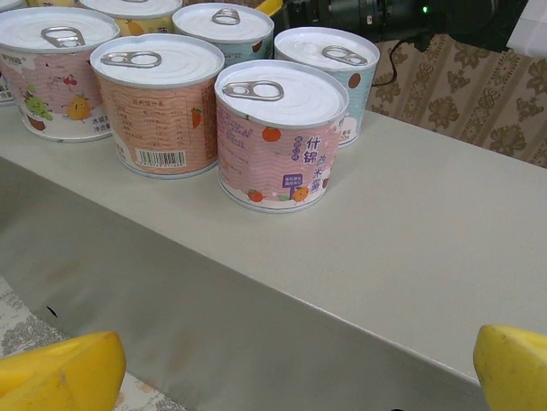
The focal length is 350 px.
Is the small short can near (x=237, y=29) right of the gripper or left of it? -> Easy: left.
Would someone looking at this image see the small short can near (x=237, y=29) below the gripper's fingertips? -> No.
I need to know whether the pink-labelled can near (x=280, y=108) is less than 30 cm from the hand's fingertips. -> Yes.
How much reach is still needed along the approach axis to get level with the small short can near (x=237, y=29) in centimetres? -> The small short can near (x=237, y=29): 22.4 cm.
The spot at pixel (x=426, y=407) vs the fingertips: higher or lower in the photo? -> The spot at pixel (x=426, y=407) is lower in the photo.
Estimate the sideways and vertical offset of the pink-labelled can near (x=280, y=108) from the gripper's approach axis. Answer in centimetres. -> Go 0.8 cm left and 4.2 cm up.
